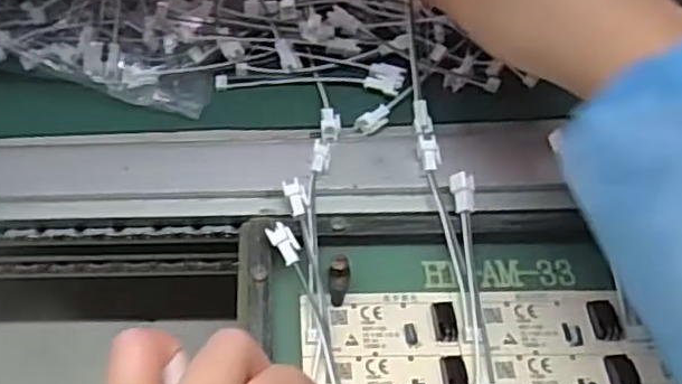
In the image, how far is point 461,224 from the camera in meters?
0.31

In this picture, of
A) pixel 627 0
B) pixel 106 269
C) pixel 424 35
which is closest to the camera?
pixel 627 0

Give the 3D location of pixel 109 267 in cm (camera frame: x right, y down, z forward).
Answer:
(-12.1, 3.9, 33.5)

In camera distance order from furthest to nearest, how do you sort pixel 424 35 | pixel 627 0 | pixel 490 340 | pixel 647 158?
pixel 424 35 → pixel 490 340 → pixel 627 0 → pixel 647 158

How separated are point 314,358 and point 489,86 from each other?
0.565 feet

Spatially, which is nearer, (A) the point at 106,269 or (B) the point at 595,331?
(B) the point at 595,331

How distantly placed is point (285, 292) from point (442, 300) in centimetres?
6.8

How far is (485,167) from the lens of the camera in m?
0.35

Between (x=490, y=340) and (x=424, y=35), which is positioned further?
(x=424, y=35)

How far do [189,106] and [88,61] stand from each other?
6.6cm

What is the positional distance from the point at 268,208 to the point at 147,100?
0.09m

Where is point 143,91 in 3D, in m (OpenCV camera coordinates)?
(-0.104, -0.053, 0.341)

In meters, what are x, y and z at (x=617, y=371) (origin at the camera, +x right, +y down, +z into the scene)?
(0.108, 0.071, 0.284)

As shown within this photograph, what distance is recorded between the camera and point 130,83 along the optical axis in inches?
13.30

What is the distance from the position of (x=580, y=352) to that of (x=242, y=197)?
0.527 ft

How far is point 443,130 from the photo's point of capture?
0.36 meters

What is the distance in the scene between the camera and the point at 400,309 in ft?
0.97

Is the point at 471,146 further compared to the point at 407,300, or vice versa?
the point at 471,146

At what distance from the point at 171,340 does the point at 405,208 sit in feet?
0.49

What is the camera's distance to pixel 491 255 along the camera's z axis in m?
0.32

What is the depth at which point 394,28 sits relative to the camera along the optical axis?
0.38m

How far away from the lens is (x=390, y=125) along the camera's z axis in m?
0.35

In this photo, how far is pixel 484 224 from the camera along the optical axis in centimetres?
31.7
